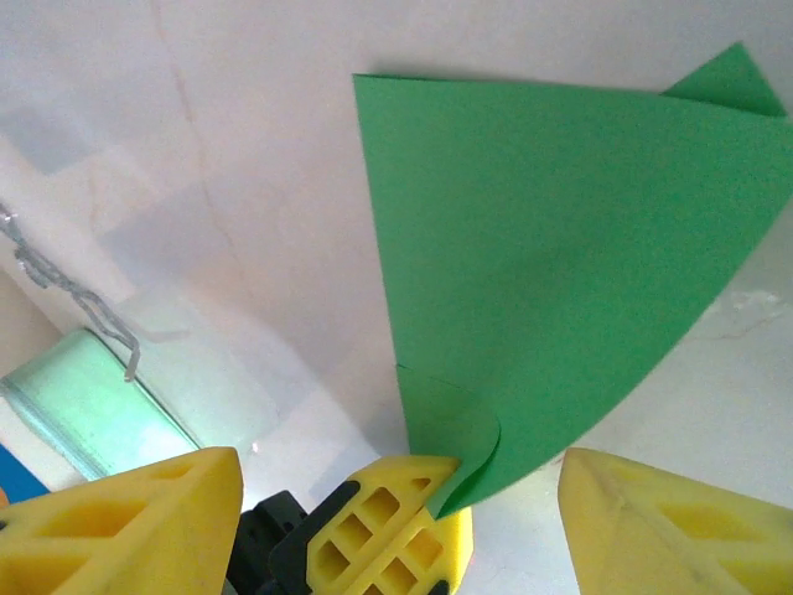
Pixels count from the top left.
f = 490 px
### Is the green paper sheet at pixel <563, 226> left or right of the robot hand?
right

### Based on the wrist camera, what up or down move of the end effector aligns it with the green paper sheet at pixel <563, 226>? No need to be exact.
0.04 m up

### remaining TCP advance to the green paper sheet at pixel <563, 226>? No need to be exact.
approximately 0.03 m

